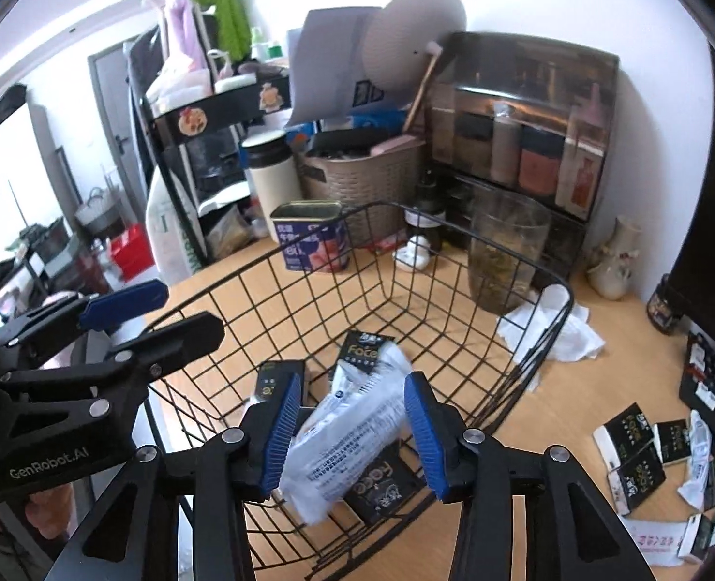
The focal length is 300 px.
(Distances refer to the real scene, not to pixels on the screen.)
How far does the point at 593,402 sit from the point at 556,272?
16.3 centimetres

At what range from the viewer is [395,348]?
27.6 cm

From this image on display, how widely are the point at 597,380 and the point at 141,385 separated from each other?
37.6 centimetres

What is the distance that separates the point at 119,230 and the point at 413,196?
8.989ft

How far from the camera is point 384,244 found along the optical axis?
0.44 metres

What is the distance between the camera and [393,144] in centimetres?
36.7

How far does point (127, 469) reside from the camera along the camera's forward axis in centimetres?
5.1

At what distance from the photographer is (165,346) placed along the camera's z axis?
96mm

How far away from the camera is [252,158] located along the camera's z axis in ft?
1.23

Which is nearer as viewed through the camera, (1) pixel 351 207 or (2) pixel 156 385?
(2) pixel 156 385

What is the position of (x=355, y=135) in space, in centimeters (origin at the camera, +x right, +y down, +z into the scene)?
(-0.2, -21.1, 37.0)

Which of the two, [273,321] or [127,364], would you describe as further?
[273,321]

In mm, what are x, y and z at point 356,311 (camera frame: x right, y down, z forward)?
(-1, 25, 352)

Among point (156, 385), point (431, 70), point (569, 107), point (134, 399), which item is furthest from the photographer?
point (431, 70)

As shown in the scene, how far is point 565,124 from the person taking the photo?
21.6 centimetres

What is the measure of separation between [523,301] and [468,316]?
0.235ft

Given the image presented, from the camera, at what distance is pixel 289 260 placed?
40.8 centimetres

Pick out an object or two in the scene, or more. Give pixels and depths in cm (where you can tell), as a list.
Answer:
- black wire basket (234, 277)
- crumpled tissue (573, 330): 25.6 cm
- silver-white printed packet (350, 431): 16.9 cm
